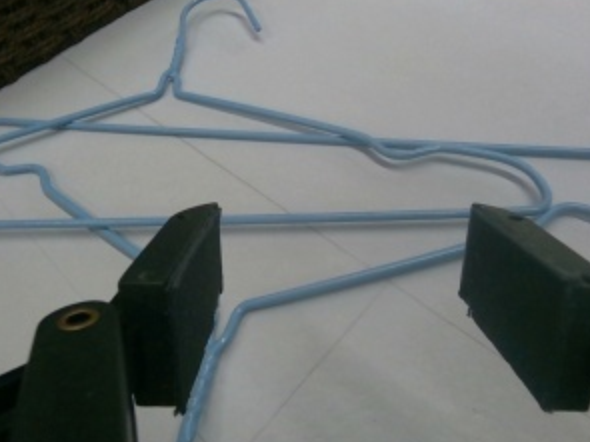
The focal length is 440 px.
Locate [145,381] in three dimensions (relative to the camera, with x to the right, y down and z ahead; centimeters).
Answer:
(-2.5, 2.7, 7.4)

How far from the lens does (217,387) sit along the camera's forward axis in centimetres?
16.7

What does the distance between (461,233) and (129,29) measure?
28.0cm

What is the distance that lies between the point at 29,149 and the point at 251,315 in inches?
7.12

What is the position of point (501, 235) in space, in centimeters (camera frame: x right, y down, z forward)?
(4.1, 0.3, 8.5)

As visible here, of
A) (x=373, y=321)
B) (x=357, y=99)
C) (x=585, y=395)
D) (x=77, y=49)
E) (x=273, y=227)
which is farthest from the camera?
(x=77, y=49)

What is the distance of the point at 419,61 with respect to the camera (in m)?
0.26

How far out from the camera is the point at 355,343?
16.9cm

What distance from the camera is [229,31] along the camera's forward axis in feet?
1.00

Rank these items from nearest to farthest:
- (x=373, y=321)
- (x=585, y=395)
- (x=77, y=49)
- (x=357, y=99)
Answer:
(x=585, y=395), (x=373, y=321), (x=357, y=99), (x=77, y=49)

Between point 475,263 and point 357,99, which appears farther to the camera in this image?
point 357,99

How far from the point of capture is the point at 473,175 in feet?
0.68

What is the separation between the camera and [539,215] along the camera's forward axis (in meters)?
0.19

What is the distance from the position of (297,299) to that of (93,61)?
237mm

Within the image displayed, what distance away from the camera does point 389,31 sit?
0.28 metres

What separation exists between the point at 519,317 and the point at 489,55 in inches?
8.74

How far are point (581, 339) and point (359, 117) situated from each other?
18.7 cm

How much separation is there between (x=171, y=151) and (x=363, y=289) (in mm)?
134

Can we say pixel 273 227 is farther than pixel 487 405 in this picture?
Yes

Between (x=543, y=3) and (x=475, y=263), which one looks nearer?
(x=475, y=263)

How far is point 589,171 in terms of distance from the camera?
19.8 centimetres

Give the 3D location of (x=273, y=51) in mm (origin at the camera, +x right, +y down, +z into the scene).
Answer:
(-14, -112, 284)

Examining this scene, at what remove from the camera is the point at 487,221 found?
0.295ft
